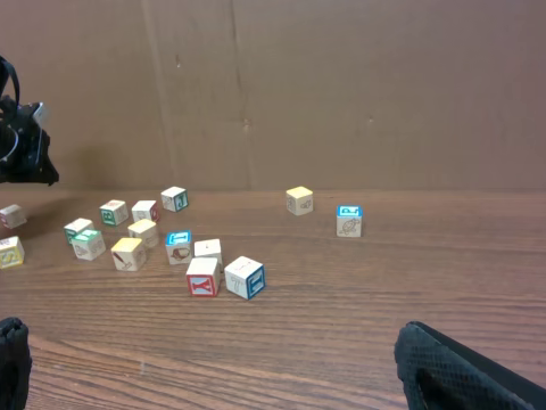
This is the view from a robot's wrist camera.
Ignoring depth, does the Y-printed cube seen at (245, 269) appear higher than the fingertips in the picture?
Yes.
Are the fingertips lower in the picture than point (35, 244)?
Yes.
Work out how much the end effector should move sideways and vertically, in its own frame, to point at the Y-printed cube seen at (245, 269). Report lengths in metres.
The in-plane displacement from the gripper axis to the Y-printed cube seen at (245, 269) amounts to 0.024 m right and 0.152 m down.
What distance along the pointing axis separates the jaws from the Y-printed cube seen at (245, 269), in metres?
Roughly 0.252 m.
